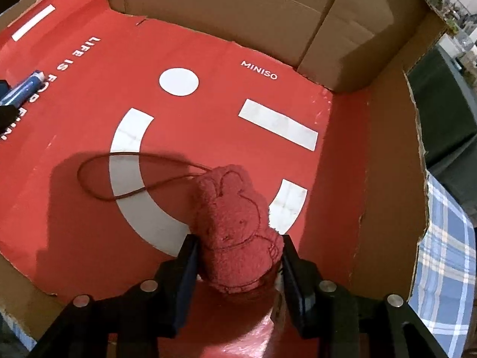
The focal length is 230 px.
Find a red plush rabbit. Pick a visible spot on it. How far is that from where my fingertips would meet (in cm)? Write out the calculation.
Where the fingertips would meet: at (238, 246), depth ≈ 12.9 cm
Red plush rabbit: at (234, 228), depth ≈ 10.0 cm
Ahead = object depth − fingertip depth = 10.0 − 12.9 = -2.9 cm
Right of the fingertips ≈ -0.2 cm
Down from the fingertips ≈ -1.7 cm
Total distance = √(ahead² + right² + down²) = √((-2.9)² + (-0.2)² + (-1.7)²) = 3.4 cm
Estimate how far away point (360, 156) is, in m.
0.150
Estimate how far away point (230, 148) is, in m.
0.157
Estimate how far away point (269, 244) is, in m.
0.099
